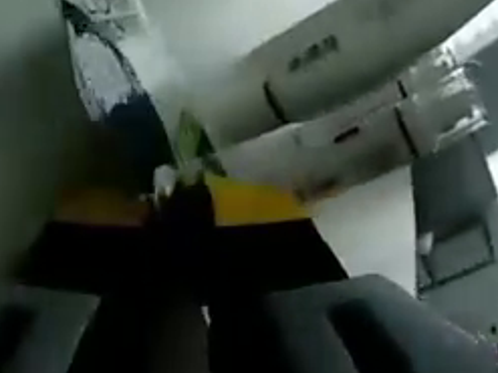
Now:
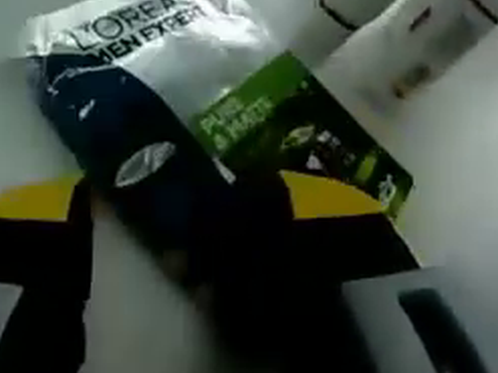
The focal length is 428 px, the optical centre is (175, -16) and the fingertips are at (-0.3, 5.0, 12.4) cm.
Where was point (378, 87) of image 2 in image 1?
[282, 184]
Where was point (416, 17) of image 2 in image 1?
[342, 132]
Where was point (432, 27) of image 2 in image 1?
[358, 145]
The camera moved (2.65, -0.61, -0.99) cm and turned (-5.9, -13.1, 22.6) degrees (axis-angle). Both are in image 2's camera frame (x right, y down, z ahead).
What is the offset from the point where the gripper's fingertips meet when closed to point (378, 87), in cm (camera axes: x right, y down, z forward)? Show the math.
Match in image 1: (282, 184)
Lens distortion: large, but it has little effect on this depth
With the camera's turn undone = (282, 184) rotated by (5.9, 13.1, -22.6) degrees = (453, 73)
Shift in x = 453 - 378 = 75 px
Pixels from centre = 453 - 175 = 278 px
Depth = (focal length * move right - pixels from centre * move ahead) / shift = (428 * 2.65 - 278 * (-0.99)) / 75 = (1134.2 - (-275.22)) / 75 = 1409.42 / 75 = 18.8 cm
Right of the camera ~ 10.0 cm
Down from the camera ~ 5.0 cm
From the fingertips = (right, down, depth) - fingertips = (10.0, 5.0, 18.8) - (-0.3, 5.0, 12.4) = (10.3, 0.0, 6.4) cm
Between the fingers? no
